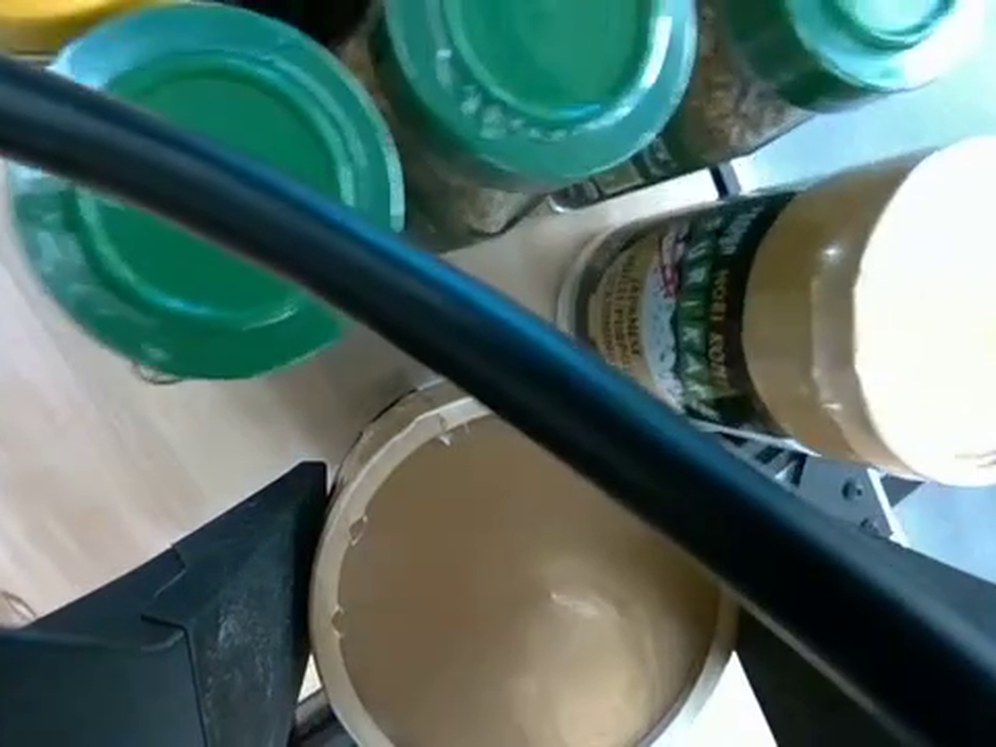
gripper move toward the small jar at (801, 59): right: 0.044 metres, then up: 0.066 metres, then forward: 0.018 metres
the tan lid at (949, 289) distance (gripper tips): 0.079 metres
the tan-lidded jar at (858, 314) separation from fingertips: 0.062 metres
